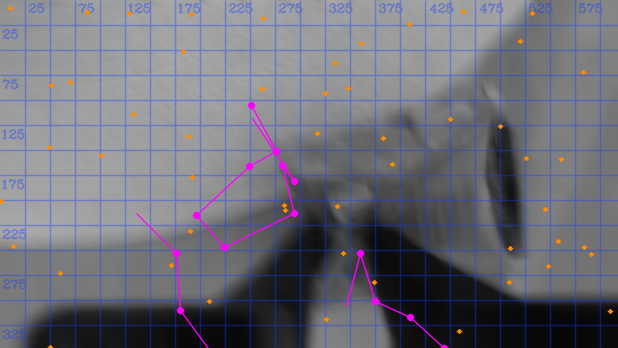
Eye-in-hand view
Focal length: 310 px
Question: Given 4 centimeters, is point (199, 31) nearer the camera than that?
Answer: no

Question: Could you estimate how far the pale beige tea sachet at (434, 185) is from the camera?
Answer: 8.4 centimeters

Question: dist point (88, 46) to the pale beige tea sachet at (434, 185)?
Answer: 8.9 centimeters

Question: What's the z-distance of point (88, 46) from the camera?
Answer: 6.9 centimeters

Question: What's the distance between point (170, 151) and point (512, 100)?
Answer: 8.8 centimeters

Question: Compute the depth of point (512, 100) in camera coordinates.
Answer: 8.0 centimeters

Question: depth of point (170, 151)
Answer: 7.7 centimeters

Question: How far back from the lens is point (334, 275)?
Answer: 8.8 centimeters

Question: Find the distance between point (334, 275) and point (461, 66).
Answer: 6.3 centimeters

